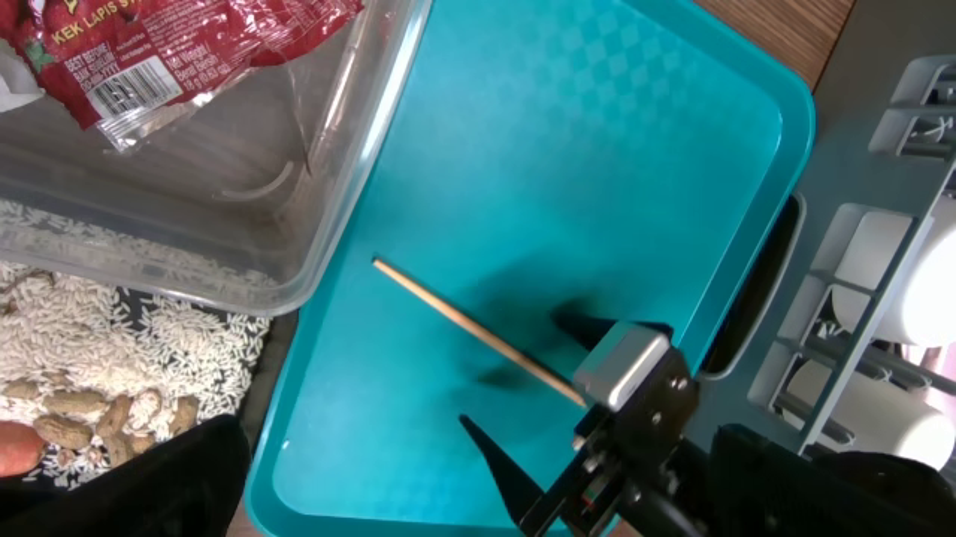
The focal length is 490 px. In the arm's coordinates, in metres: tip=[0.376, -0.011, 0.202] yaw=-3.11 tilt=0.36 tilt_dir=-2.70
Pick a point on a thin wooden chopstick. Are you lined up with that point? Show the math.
Thin wooden chopstick: pixel (529, 364)
Where the gripper would land: (362, 221)
Error right in the image: about 0.110 m
Error up in the image: about -0.111 m
Image right, in the arm's axes = (cos(yaw), sin(yaw)) = (cos(-3.11), sin(-3.11)) = (-1.000, -0.032)
Image up, in the arm's axes = (-sin(yaw), cos(yaw)) = (0.032, -1.000)
Move = error right * image right + error up * image up = 0.110 * (-1.000, -0.032) + (-0.111) * (0.032, -1.000) = (-0.114, 0.107) m
Target = tip + move = (0.376, -0.011) + (-0.114, 0.107) = (0.262, 0.096) m
Length of the move = sqrt((-0.114)^2 + 0.107^2) = 0.156 m
Lined up (within 0.02 m)? 0.156 >= 0.02, so no
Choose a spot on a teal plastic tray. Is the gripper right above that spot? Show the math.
Teal plastic tray: pixel (592, 157)
Where the gripper would land: (362, 221)
Error right in the image: about 0.148 m
Error up in the image: about 0.033 m
Image right, in the arm's axes = (cos(yaw), sin(yaw)) = (cos(-3.11), sin(-3.11)) = (-1.000, -0.032)
Image up, in the arm's axes = (-sin(yaw), cos(yaw)) = (0.032, -1.000)
Move = error right * image right + error up * image up = 0.148 * (-1.000, -0.032) + 0.033 * (0.032, -1.000) = (-0.147, -0.038) m
Target = tip + move = (0.376, -0.011) + (-0.147, -0.038) = (0.229, -0.049) m
Length of the move = sqrt((-0.147)^2 + (-0.038)^2) = 0.152 m
Lined up (within 0.02 m)? 0.152 >= 0.02, so no
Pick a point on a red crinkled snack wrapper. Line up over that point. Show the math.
Red crinkled snack wrapper: pixel (121, 54)
Where the gripper would land: (362, 221)
Error right in the image: about -0.095 m
Error up in the image: about 0.083 m
Image right, in the arm's axes = (cos(yaw), sin(yaw)) = (cos(-3.11), sin(-3.11)) = (-1.000, -0.032)
Image up, in the arm's axes = (-sin(yaw), cos(yaw)) = (0.032, -1.000)
Move = error right * image right + error up * image up = -0.095 * (-1.000, -0.032) + 0.083 * (0.032, -1.000) = (0.098, -0.080) m
Target = tip + move = (0.376, -0.011) + (0.098, -0.080) = (0.474, -0.091) m
Length of the move = sqrt(0.098^2 + (-0.080)^2) = 0.127 m
Already lined up (within 0.02 m)? 0.127 >= 0.02, so no
